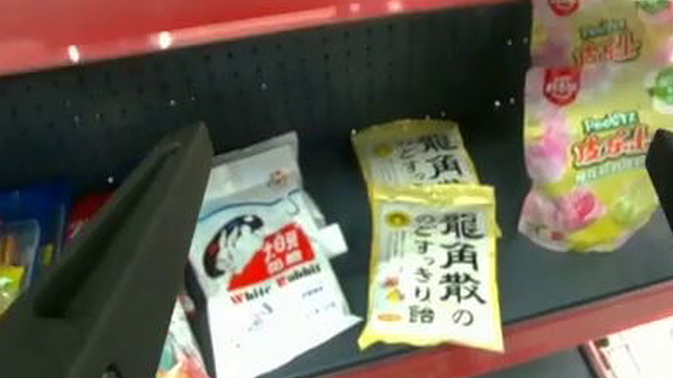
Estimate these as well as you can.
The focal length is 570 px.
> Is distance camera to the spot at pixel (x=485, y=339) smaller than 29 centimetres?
nope
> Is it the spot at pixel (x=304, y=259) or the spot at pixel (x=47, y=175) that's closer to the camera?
the spot at pixel (x=304, y=259)
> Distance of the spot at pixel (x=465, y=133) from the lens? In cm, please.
around 70.4 centimetres
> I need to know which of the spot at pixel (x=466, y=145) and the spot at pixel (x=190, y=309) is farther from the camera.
the spot at pixel (x=466, y=145)
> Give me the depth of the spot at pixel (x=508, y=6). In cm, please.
around 61.6 centimetres
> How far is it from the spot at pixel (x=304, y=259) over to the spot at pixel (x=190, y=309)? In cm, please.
around 11.5 centimetres
